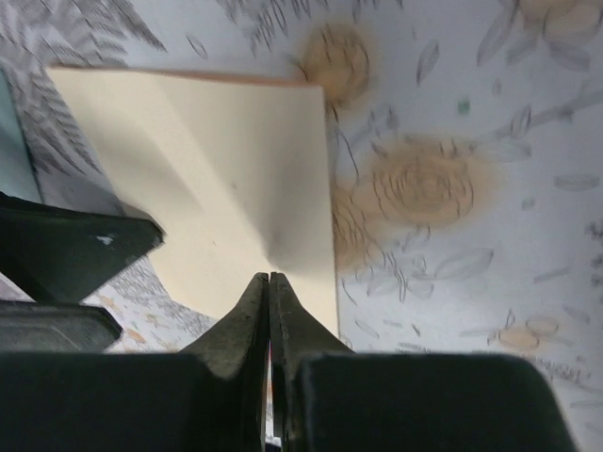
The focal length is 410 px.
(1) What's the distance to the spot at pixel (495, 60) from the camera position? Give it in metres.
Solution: Around 0.086 metres.
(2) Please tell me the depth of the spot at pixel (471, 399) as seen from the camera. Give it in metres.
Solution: Somewhere near 0.032 metres.
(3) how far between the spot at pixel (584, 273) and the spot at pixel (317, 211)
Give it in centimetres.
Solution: That's roughly 7.5 centimetres.
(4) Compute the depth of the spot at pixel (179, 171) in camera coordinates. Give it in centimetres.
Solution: About 15.1 centimetres.
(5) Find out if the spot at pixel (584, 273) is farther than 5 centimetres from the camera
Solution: Yep
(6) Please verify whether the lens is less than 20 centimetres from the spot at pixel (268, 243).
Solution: Yep
